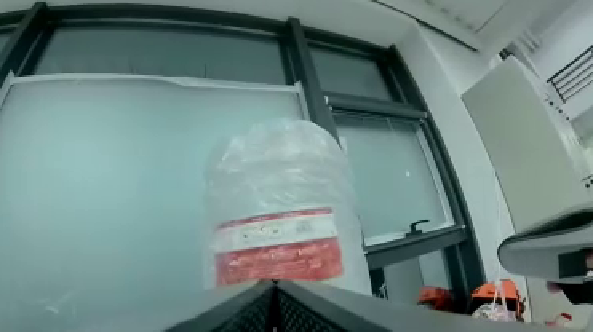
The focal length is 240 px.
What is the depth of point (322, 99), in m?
1.243
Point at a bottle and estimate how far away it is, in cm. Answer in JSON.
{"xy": [277, 201], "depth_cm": 32.4}
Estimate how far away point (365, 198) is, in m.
1.178
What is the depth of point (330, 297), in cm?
8.8
